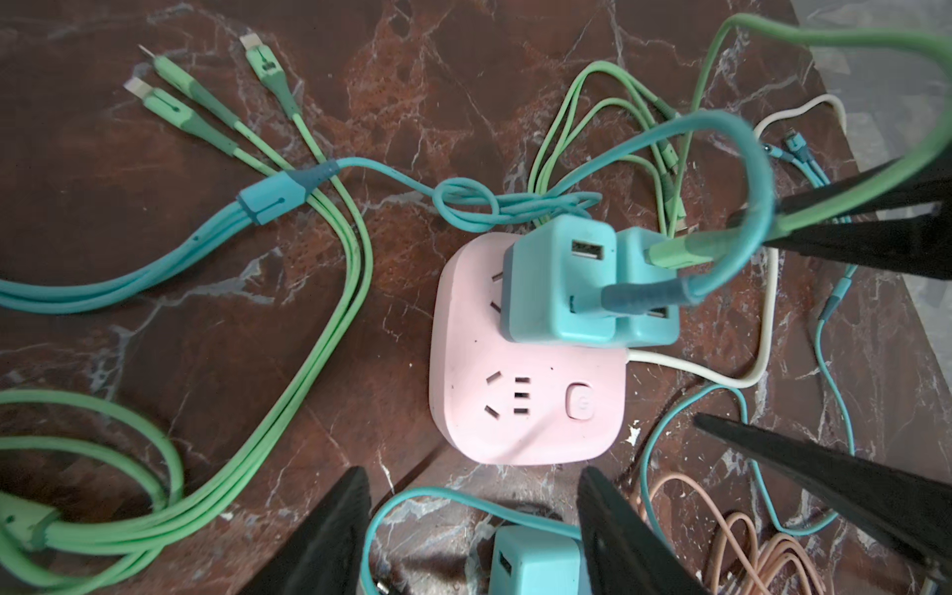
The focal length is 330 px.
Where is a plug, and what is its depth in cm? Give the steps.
Location: (259, 54)
Endpoints: (246, 34), (295, 114)
Span in the image = √((295 - 246)² + (114 - 34)²) = 94 px
Real span ≈ 4.1 cm
Depth = focal length × real span / span in the image = 330 × 4.1 / 94 = 14.4 cm
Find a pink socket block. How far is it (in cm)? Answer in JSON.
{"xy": [527, 403], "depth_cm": 14.9}
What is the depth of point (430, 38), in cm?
18.6
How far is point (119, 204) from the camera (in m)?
0.129
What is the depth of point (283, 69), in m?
0.156
